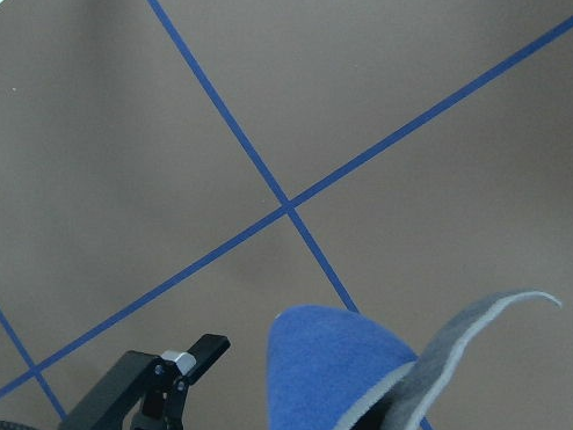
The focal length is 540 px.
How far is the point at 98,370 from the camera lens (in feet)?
2.207

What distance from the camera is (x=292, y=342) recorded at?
229 mm

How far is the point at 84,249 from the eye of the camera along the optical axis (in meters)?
0.663

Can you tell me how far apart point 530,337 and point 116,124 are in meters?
0.531

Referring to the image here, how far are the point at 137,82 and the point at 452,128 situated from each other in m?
0.363

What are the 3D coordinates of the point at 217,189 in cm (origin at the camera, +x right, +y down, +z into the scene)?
(-8.1, -3.0, 62.9)

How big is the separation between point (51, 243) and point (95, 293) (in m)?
0.085

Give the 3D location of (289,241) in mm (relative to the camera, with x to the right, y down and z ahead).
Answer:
(3, 31, 620)

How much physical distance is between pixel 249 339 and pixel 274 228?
0.137 meters

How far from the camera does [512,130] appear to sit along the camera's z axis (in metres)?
0.571

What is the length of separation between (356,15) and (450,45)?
10.5cm

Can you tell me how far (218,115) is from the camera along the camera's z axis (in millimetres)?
622

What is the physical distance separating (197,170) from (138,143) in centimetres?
8.0

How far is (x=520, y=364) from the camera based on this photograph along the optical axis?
1.925 ft

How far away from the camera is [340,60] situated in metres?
0.595

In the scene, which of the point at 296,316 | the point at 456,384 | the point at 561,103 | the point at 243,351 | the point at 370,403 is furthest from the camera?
the point at 243,351

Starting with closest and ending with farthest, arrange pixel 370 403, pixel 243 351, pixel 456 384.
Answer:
pixel 370 403 < pixel 456 384 < pixel 243 351

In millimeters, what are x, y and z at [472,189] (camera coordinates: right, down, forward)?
(200, -27, 582)

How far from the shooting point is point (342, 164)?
603mm

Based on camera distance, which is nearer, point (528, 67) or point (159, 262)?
point (528, 67)

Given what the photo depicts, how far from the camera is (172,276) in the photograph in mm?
647

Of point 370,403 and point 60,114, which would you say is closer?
point 370,403

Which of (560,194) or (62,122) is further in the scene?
(62,122)
